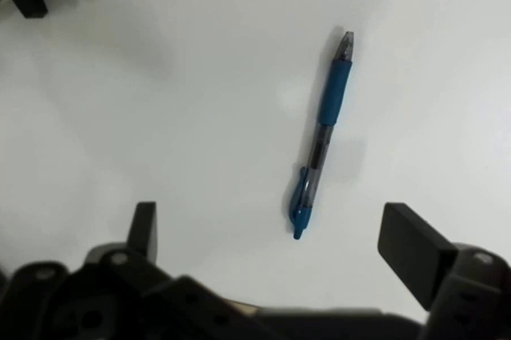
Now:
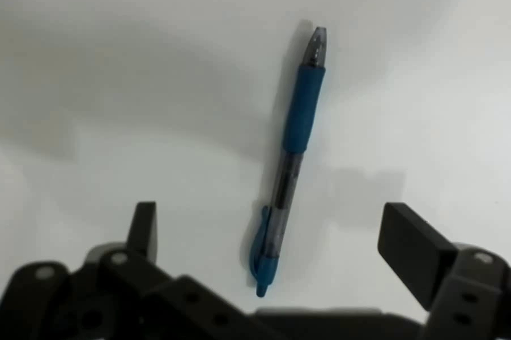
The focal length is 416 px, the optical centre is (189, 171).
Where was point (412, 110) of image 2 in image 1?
[419, 93]
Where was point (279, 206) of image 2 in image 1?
[313, 167]
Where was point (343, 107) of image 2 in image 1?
[365, 90]
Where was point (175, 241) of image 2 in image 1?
[232, 193]
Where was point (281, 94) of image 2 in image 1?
[318, 80]
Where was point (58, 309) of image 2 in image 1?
on the gripper
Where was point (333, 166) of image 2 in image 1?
[356, 136]
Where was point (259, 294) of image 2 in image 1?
[296, 237]
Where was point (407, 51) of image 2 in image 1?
[415, 49]
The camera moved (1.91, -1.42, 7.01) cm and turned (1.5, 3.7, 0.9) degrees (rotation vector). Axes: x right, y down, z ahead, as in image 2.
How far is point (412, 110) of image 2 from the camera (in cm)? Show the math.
In image 1: (419, 93)
Lens distortion: small
Without the rotation = (419, 93) rotated by (-1.5, -3.7, -0.9) degrees = (383, 103)
Parallax in x = 383 - 412 = -29 px
Pixels from centre = 383 - 189 = 194 px
Depth = (focal length × move right - pixels from centre × move ahead) / parallax = (416 × 1.91 - 194 × 7.01) / (-29) = (794.56 - 1359.94) / (-29) = -565.38 / (-29) = 19.5 cm
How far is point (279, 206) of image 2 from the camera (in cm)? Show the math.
In image 1: (313, 167)
Lens distortion: small
Without the rotation = (313, 167) rotated by (-1.5, -3.7, -0.9) degrees = (284, 176)
Parallax in y = 176 - 206 = -30 px
Pixels from centre = 176 - 171 = 5 px
Depth = (focal length × move down - pixels from centre × move ahead) / parallax = (416 × (-1.42) - 5 × 7.01) / (-30) = (-590.72 - 35.05) / (-30) = -625.77 / (-30) = 20.9 cm
